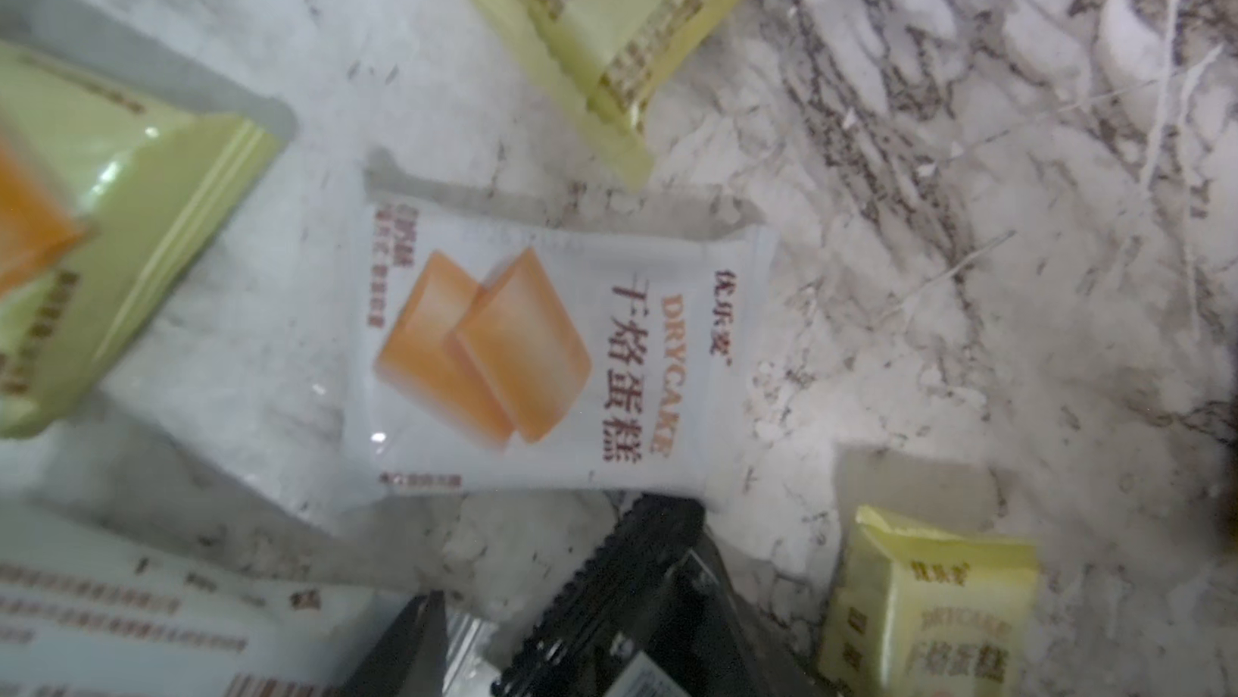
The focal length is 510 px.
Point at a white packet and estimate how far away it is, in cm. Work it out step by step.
Position in the image: (548, 354)
Opposite edges: (541, 487), (564, 231)
Apparent size = √((564 - 541)² + (487 - 231)²) = 257 px
Physical size ≈ 3.9 cm
Depth = focal length · physical size / apparent size = 510 · 3.9 / 257 = 7.7 cm
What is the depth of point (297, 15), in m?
0.081
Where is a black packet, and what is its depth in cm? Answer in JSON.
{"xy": [654, 667], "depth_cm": 8.9}
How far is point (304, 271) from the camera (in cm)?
8.4
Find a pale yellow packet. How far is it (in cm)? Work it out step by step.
Position in the image: (932, 595)
Opposite edges: (833, 600), (1021, 651)
Apparent size = √((1021 - 833)² + (651 - 600)²) = 195 px
Physical size ≈ 4.3 cm
Depth = focal length · physical size / apparent size = 510 · 4.3 / 195 = 11.2 cm
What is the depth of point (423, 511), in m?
0.093
